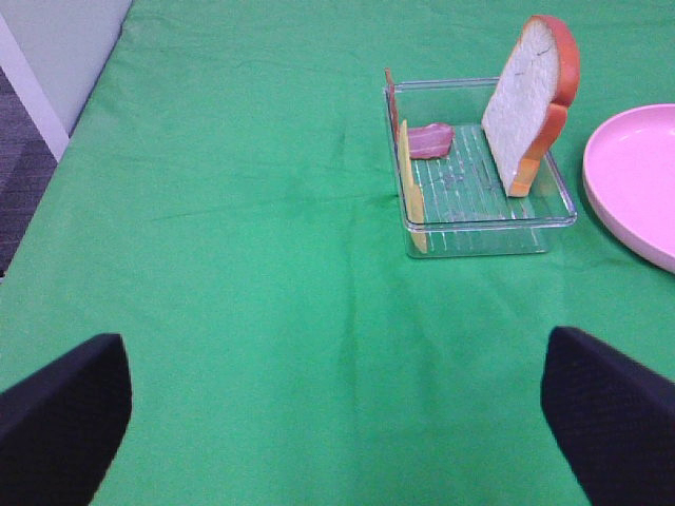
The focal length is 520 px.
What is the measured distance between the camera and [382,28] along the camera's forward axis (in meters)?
0.676

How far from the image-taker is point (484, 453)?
0.339m

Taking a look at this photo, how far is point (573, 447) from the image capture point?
109mm

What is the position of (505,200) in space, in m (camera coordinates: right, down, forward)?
(0.156, -0.027, 0.479)

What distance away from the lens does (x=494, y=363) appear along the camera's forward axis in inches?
14.91

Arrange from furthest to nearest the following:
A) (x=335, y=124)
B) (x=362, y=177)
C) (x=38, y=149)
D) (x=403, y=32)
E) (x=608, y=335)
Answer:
(x=38, y=149) → (x=403, y=32) → (x=335, y=124) → (x=362, y=177) → (x=608, y=335)

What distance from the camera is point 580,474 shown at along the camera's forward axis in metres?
0.107

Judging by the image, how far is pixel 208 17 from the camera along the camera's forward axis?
0.704 m

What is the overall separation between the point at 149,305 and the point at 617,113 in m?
0.503

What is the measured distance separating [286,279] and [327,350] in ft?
0.239

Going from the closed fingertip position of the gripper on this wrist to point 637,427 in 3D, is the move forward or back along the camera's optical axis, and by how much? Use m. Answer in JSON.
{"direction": "back", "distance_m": 0.032}

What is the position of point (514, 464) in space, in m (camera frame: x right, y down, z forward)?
(0.114, 0.150, 0.335)

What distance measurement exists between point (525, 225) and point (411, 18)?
40.0cm

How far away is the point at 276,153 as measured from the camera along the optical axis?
52.8 cm

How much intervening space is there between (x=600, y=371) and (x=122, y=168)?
0.504 m

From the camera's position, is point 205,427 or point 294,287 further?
point 294,287

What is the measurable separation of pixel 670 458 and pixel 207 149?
50.5 centimetres

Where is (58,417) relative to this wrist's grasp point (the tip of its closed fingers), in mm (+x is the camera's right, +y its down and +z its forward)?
(-49, 1, -29)

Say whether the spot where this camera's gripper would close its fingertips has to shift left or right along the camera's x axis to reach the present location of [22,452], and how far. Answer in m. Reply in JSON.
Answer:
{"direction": "left", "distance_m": 0.049}

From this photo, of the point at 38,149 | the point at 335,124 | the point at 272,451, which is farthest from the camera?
the point at 38,149

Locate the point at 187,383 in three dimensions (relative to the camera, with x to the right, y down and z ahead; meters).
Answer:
(-0.106, 0.110, 0.375)

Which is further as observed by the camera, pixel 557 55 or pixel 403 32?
pixel 403 32

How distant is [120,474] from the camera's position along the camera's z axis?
337mm

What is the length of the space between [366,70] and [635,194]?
0.317 m

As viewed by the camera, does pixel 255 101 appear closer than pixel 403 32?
Yes

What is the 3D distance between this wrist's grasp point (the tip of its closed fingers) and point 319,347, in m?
0.275

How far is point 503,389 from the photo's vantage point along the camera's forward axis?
36.6 cm
